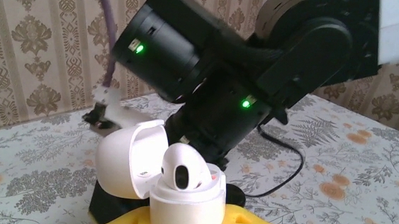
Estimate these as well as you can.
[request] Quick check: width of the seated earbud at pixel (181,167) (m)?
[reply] approx. 0.012 meters
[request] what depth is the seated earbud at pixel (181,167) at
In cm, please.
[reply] approx. 7.1 centimeters
